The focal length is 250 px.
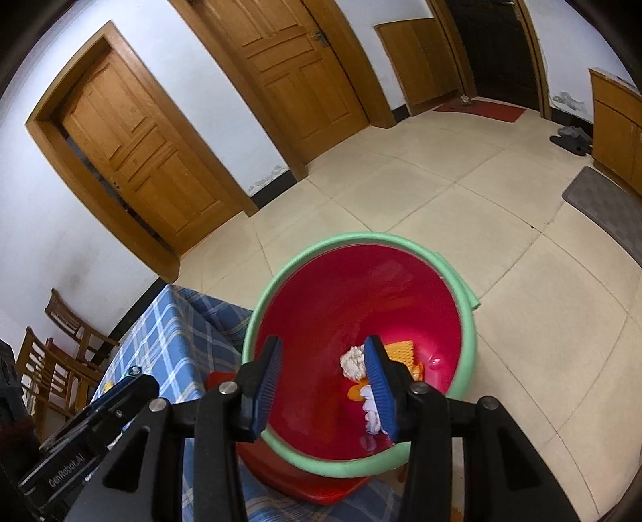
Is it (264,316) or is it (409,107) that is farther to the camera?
(409,107)

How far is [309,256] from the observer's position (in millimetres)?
292

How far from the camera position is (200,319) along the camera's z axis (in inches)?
17.57

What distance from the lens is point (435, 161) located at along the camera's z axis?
116.6 centimetres

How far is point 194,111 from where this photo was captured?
1.12m

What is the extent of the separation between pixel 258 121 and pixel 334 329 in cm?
153.6

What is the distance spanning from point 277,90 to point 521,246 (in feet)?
5.93

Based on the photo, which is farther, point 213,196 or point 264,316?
point 213,196

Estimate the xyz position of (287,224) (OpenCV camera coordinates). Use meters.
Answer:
(-0.203, -0.318, 1.414)

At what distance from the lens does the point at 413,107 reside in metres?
1.62

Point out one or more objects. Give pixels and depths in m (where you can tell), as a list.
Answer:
- crumpled paper ball (353, 361): 0.392 m
- red stool (321, 488): 0.181 m
- white glove (371, 416)

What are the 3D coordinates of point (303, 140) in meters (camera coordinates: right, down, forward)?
(-0.151, -1.102, 1.738)

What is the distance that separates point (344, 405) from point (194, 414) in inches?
14.15

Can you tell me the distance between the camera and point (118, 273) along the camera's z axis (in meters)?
1.49

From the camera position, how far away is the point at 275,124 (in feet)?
4.66

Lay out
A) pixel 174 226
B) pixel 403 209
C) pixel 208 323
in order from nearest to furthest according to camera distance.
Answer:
pixel 208 323 < pixel 403 209 < pixel 174 226

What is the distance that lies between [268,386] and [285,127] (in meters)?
1.97

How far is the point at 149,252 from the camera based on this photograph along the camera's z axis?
159.0cm
